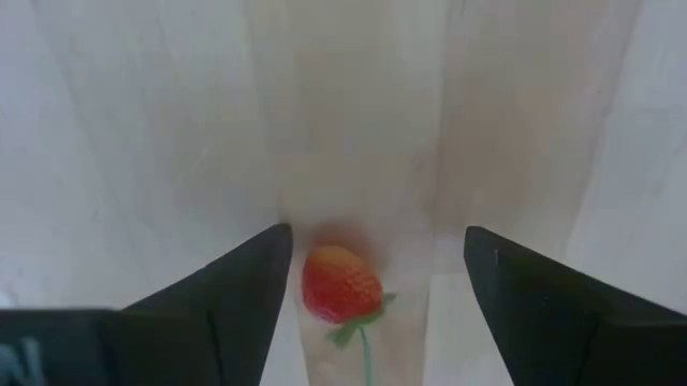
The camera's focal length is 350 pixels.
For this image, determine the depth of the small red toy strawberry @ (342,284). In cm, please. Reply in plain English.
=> From the viewpoint of this photo, the small red toy strawberry @ (342,284) is 9.7 centimetres away.
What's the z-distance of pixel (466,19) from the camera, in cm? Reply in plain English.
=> Pixel (466,19) appears at a camera distance of 7.9 centimetres.
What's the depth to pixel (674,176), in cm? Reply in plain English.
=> From the viewpoint of this photo, pixel (674,176) is 10.3 centimetres away.
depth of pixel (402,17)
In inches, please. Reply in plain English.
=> Looking through the camera, pixel (402,17) is about 3.1 inches away.
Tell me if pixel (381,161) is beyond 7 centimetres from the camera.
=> yes
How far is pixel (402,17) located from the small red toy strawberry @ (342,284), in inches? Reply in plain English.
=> The real-world distance between pixel (402,17) and the small red toy strawberry @ (342,284) is approximately 2.7 inches.
